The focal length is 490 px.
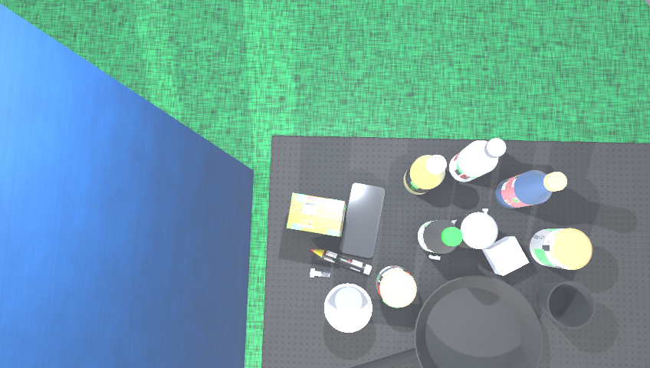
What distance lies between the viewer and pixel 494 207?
997 millimetres

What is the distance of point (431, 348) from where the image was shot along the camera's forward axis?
0.971m

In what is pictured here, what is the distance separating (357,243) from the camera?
997mm

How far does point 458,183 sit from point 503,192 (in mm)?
96

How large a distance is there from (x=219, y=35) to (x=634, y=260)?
146.0cm

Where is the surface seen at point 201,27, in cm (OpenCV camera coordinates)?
(-45.0, -57.3, 179.2)

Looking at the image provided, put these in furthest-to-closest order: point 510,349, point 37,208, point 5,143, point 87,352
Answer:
point 510,349 > point 87,352 > point 37,208 > point 5,143

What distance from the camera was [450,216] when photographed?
39.36 inches

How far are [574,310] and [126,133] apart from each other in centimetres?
85.9

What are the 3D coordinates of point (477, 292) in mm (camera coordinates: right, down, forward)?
(305, 216, 977)

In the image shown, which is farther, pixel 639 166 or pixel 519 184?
pixel 639 166

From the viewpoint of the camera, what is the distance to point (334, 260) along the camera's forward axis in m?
0.986

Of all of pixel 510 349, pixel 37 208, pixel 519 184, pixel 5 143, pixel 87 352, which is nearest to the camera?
pixel 5 143

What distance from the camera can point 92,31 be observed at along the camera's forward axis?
1.814m

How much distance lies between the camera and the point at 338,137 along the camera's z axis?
40.56 inches

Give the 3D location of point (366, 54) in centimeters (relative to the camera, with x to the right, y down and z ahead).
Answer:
(14.6, -46.3, 174.6)

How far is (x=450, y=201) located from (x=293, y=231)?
0.327m

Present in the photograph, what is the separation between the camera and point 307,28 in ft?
5.801

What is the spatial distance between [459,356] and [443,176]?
0.372 metres

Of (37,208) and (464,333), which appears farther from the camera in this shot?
(464,333)

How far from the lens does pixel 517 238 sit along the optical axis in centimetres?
98.8

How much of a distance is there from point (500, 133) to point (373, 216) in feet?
2.916

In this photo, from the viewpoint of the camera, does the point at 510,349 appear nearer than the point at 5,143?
No
